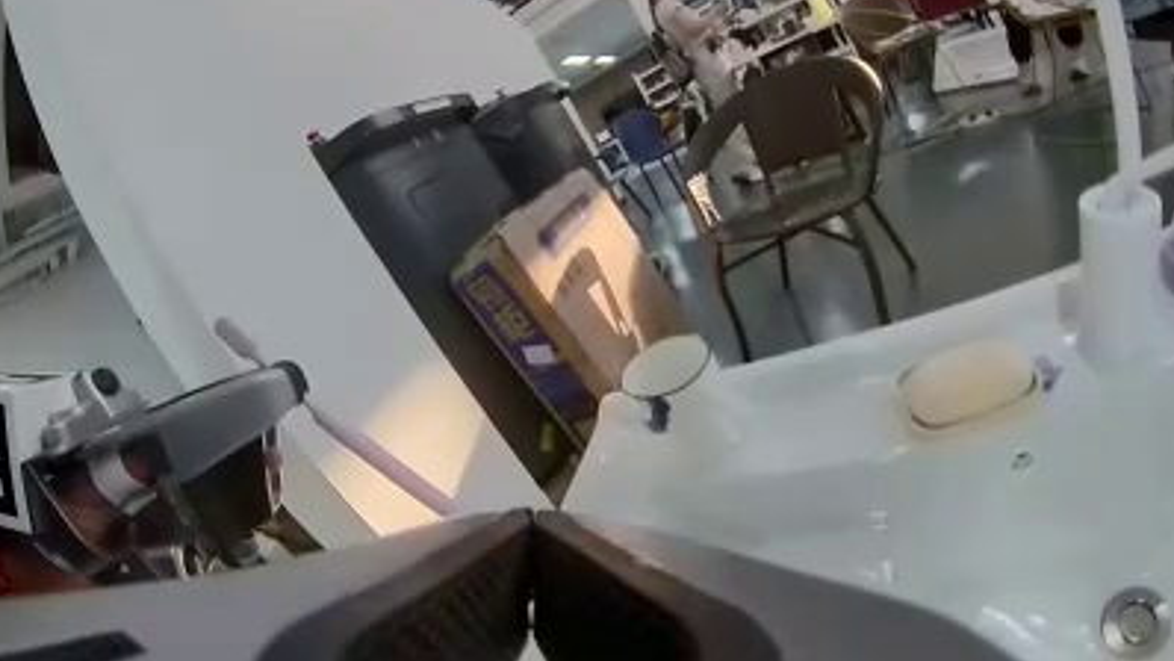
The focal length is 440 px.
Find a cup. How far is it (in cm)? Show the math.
Location: (668, 370)
Endpoints: (647, 418), (718, 382)
Size in the image = √((718 − 647)² + (418 − 382)²) = 80 px
Physical size ≈ 5.9 cm
Depth = focal length × physical size ÷ size in the image = 440 × 5.9 ÷ 80 = 32.5 cm
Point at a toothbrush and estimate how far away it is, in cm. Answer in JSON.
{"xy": [390, 467], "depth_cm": 49.3}
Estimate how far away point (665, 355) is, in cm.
35.7
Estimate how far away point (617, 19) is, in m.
5.154
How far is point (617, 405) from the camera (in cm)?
45.6
